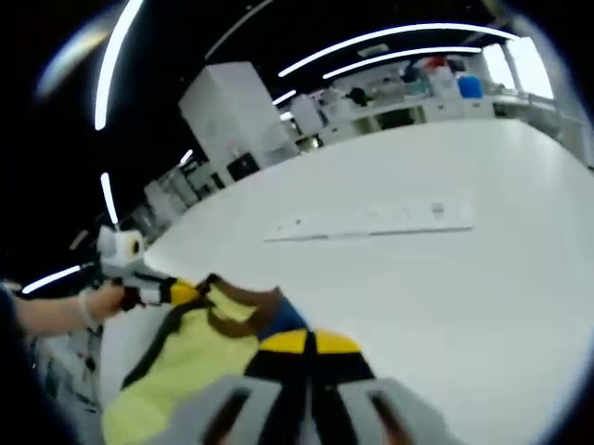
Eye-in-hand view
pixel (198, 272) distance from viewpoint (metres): 0.350
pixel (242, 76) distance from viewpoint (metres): 2.102
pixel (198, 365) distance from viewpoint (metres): 0.145
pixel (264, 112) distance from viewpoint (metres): 2.475
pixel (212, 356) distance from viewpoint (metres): 0.154
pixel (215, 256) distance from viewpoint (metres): 0.370
